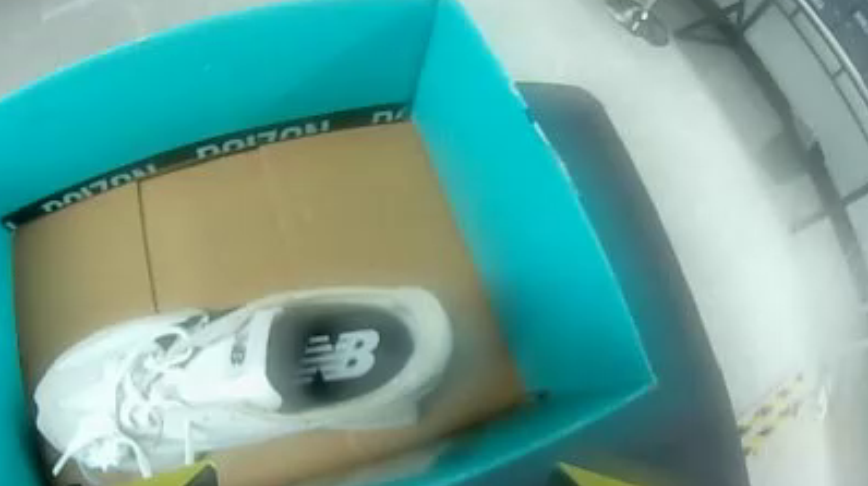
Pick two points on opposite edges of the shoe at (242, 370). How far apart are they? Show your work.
Physical size ~ 7.1 cm
Endpoints: (231, 311), (257, 442)
Size in the image = sqrt((257 - 231)**2 + (442 - 311)**2) = 134 px
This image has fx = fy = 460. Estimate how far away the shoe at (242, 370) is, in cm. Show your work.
Depth = focal length * physical size / size in the image = 460 * 7.1 / 134 = 24.4 cm
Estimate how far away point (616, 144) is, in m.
0.439
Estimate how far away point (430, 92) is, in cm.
34.2
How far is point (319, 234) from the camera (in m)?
0.362
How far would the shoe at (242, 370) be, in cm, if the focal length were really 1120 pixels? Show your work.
Depth = focal length * physical size / size in the image = 1120 * 7.1 / 134 = 59.3 cm
